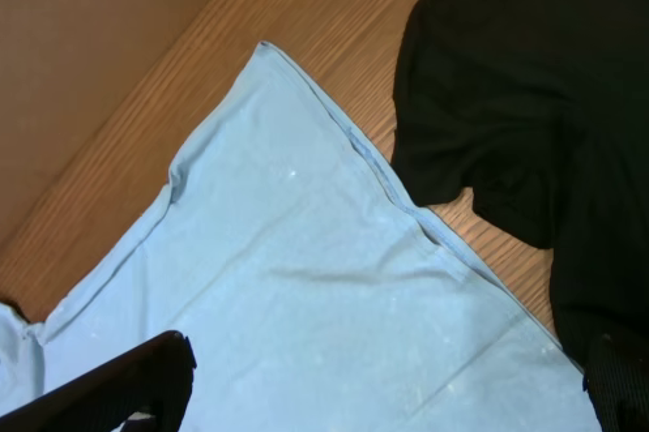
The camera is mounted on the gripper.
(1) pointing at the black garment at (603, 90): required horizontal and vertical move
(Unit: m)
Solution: right 0.179, then up 0.007
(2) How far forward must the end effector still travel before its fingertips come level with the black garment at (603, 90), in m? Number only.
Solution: 0.291
